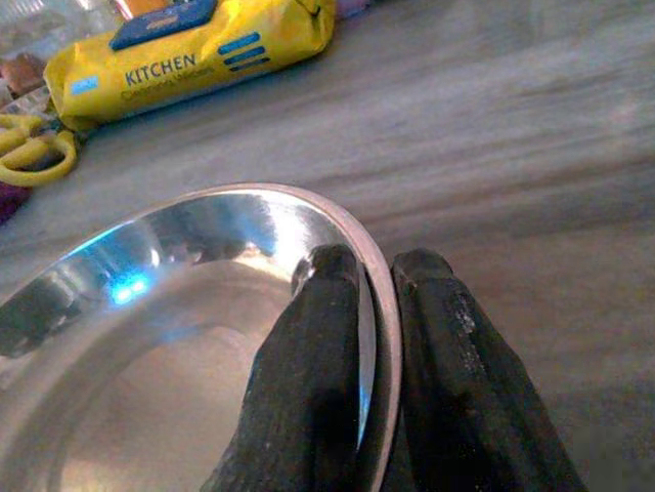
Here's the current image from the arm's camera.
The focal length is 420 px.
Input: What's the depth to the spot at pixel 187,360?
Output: About 15.1 cm
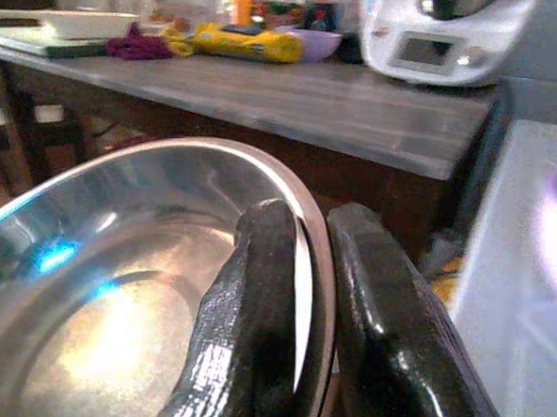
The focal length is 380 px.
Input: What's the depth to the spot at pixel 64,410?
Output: About 13.6 cm
